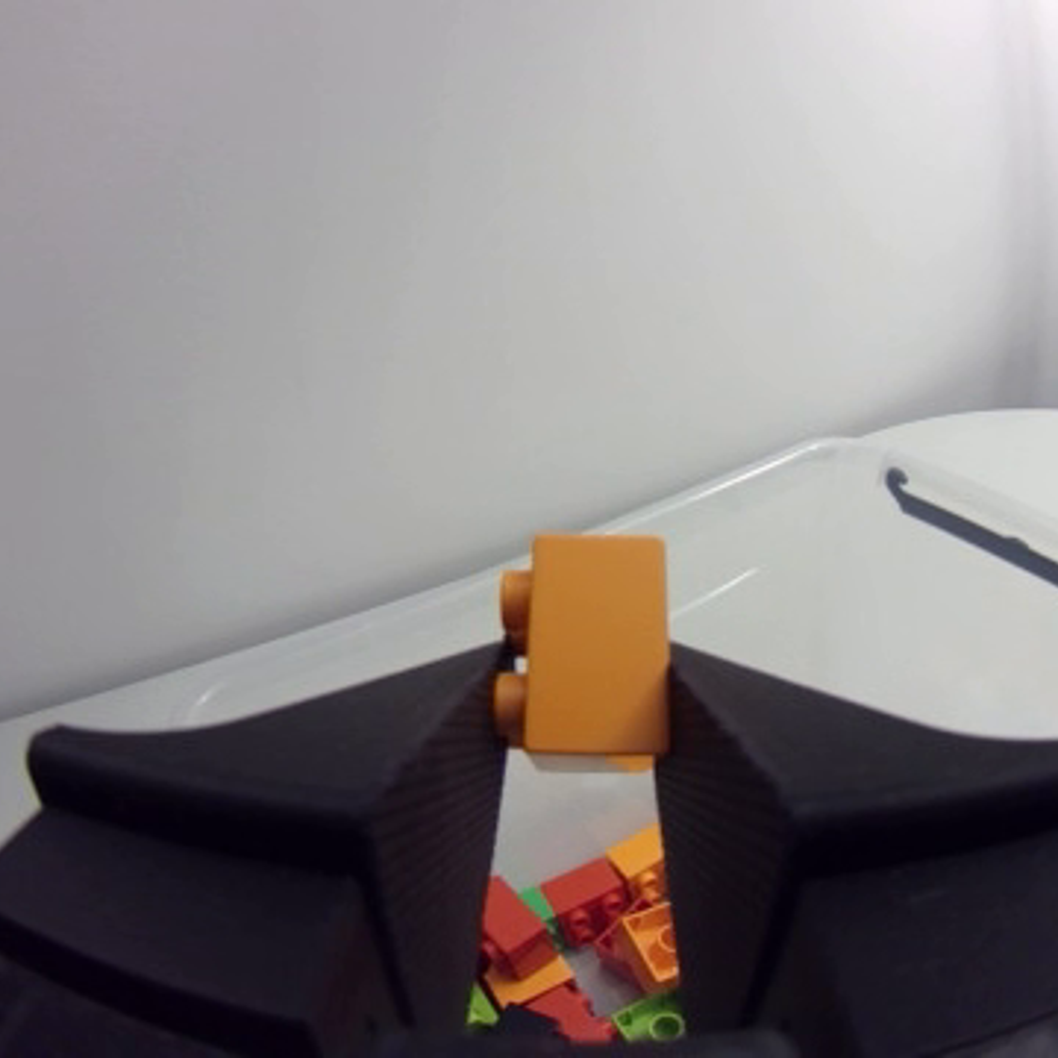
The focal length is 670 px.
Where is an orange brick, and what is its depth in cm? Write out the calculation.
Position in the image: (598, 648)
Opposite edges: (521, 645), (665, 645)
Span in pixels = 665 - 521 = 144 px
True span ≈ 2.1 cm
Distance = focal length · true span / span in pixels = 670 · 2.1 / 144 = 9.8 cm
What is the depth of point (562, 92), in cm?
43.6
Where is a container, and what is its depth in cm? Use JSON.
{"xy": [1047, 574], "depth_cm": 19.8}
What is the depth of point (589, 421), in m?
0.55
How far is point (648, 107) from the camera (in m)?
0.47
